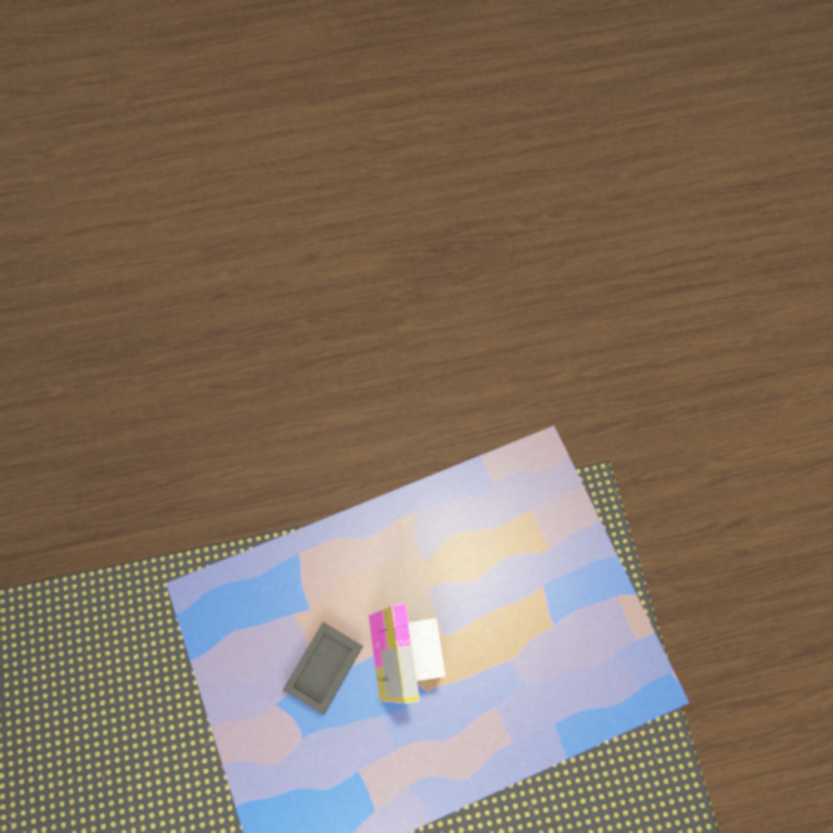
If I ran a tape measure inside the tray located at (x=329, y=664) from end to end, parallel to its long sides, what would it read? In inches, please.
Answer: 2.4 inches.
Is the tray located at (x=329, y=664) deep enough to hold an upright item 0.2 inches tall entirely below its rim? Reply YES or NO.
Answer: YES.
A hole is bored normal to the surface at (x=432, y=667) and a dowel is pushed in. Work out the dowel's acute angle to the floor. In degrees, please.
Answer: 90°.
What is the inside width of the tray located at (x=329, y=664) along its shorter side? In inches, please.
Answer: 1.3 inches.
